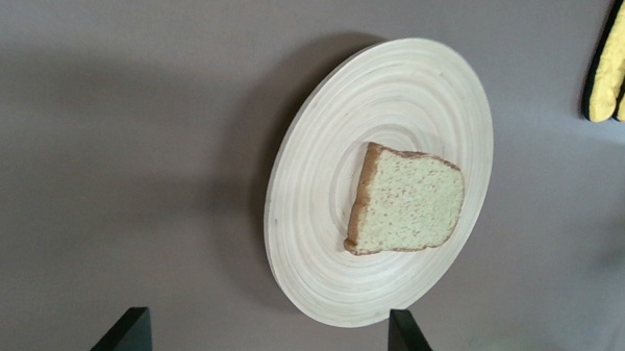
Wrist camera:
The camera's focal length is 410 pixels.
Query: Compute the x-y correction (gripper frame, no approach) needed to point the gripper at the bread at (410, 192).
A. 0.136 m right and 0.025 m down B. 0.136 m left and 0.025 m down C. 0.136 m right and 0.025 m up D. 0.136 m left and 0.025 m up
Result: C. 0.136 m right and 0.025 m up
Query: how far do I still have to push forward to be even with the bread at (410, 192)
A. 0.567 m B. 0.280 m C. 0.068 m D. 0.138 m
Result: B. 0.280 m
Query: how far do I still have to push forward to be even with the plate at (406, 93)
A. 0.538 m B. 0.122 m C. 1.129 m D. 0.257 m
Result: D. 0.257 m
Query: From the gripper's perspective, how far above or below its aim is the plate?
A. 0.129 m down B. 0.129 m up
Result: B. 0.129 m up
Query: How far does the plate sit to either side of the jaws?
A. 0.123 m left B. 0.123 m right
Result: B. 0.123 m right
